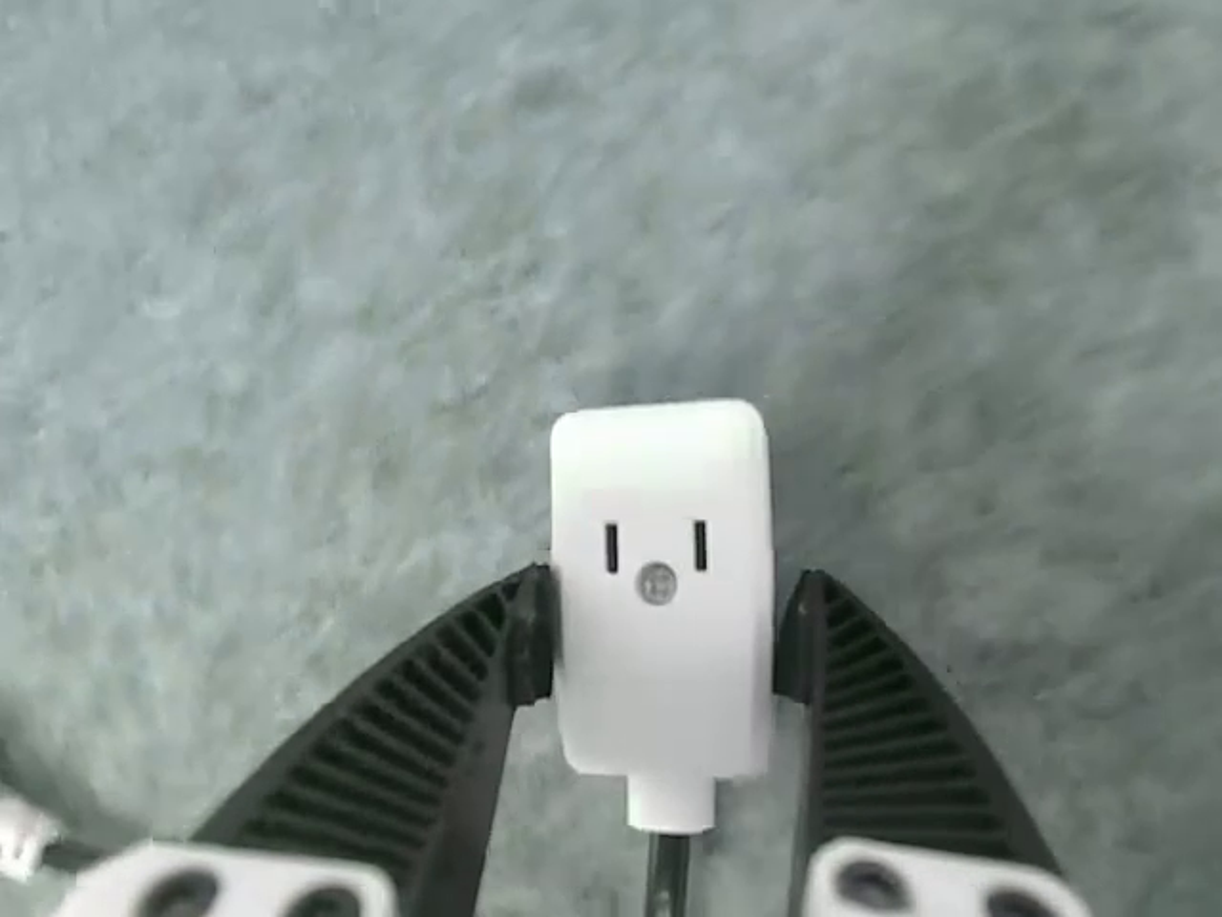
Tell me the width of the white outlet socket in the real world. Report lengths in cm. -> 2.9 cm
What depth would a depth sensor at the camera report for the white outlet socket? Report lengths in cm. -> 11.6 cm
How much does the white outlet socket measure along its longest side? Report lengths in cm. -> 6.1 cm
